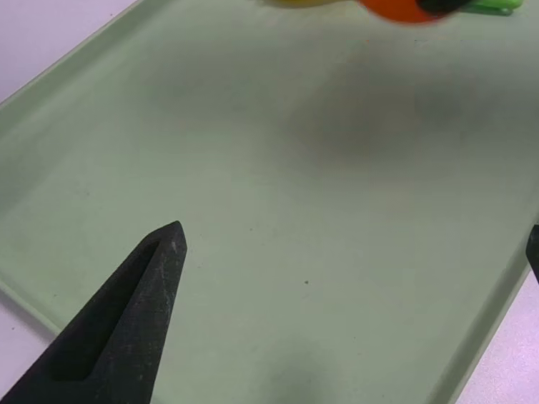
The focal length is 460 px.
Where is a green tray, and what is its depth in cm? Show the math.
Pixel: (356, 148)
Edges: (83, 44), (516, 290)
Apparent span = sqrt((516 - 83)^2 + (290 - 44)^2) = 498 px
Physical span: about 27.3 cm
Depth = focal length * physical span / apparent span = 460 * 27.3 / 498 = 25.2 cm
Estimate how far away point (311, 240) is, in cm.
23.7
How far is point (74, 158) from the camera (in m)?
0.244
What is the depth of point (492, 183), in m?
0.260
